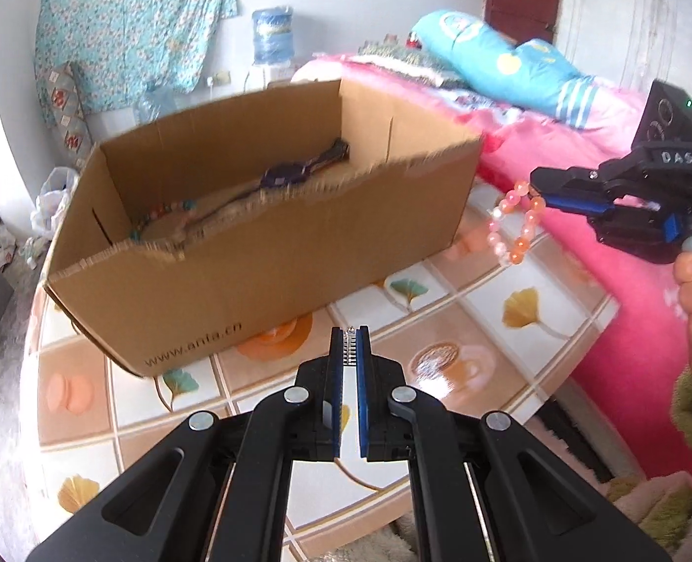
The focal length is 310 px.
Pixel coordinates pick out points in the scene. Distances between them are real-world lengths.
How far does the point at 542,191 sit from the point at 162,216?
0.373m

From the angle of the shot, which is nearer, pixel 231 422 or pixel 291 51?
pixel 231 422

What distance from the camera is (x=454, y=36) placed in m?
0.556

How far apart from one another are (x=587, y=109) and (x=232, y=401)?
0.771m

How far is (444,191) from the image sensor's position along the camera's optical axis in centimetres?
22.1

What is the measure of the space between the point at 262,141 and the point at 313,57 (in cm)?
199.6

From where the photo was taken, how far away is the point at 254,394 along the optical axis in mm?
190

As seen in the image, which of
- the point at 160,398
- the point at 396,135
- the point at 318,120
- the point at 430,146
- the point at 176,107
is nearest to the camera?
the point at 160,398

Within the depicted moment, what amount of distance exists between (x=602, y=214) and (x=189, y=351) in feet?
1.004

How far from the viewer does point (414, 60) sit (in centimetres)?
56.9

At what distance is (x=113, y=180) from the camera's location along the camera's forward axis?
25.2cm

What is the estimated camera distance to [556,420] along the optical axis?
194mm

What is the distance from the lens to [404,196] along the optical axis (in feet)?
0.651

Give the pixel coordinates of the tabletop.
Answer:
(521, 313)

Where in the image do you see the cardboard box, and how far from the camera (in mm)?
(269, 244), 165 mm

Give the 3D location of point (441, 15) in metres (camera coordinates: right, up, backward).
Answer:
(0.264, 0.726, -0.564)

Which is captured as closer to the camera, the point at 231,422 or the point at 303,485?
the point at 231,422

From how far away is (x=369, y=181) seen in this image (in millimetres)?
171

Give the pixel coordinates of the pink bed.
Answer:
(595, 155)

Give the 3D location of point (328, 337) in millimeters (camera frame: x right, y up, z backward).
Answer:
(-13, -42, -222)
